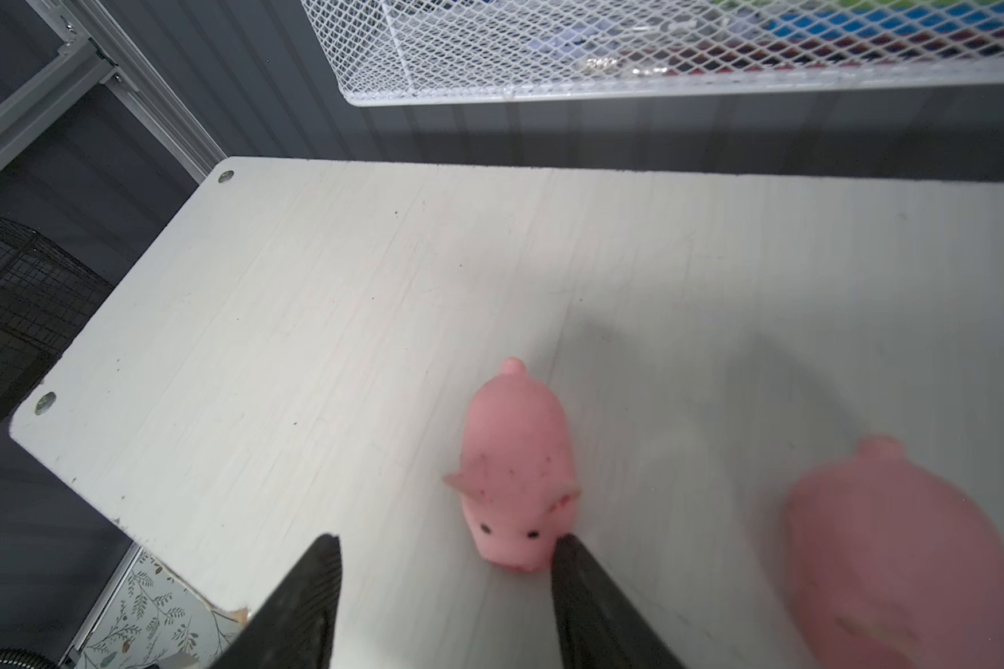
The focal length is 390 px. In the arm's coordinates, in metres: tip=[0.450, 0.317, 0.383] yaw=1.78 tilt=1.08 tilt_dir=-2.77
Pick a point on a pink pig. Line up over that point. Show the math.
Pink pig: pixel (900, 574)
Going straight down, the gripper lands at: (464, 562)
Error right in the image ~ 0.085 m
Error up in the image ~ -0.007 m
Image right, in the arm's axes = (cos(yaw), sin(yaw)) = (cos(1.78), sin(1.78)) = (-0.208, 0.978)
Image up, in the arm's axes = (-sin(yaw), cos(yaw)) = (-0.978, -0.208)
Move = error right * image right + error up * image up = 0.085 * (-0.208, 0.978) + (-0.007) * (-0.978, -0.208) = (-0.011, 0.085) m
Target = tip + move = (0.450, 0.317) + (-0.011, 0.085) = (0.439, 0.402) m
Distance to move = sqrt((-0.011)**2 + 0.085**2) = 0.086 m
Lined up already (within 0.02 m)? 0.086 >= 0.02, so no
